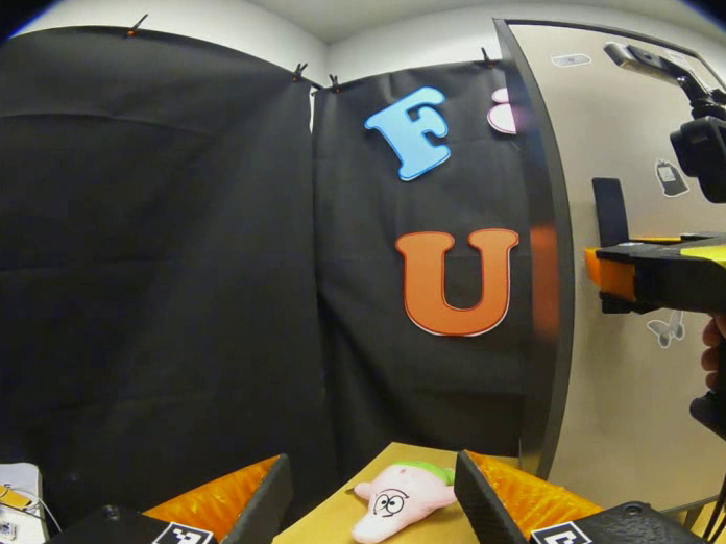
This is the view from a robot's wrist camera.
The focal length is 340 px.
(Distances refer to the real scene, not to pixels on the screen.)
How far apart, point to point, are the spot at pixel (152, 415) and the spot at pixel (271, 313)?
Somewhere around 40.9 cm.
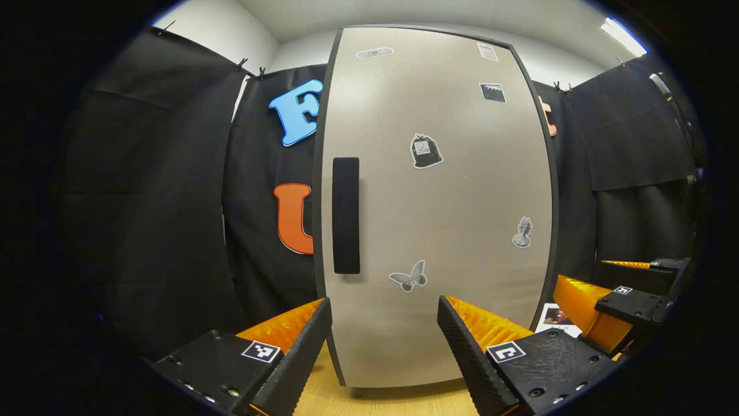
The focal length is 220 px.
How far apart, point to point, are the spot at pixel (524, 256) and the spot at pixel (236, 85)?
Somewhere around 120.0 cm.
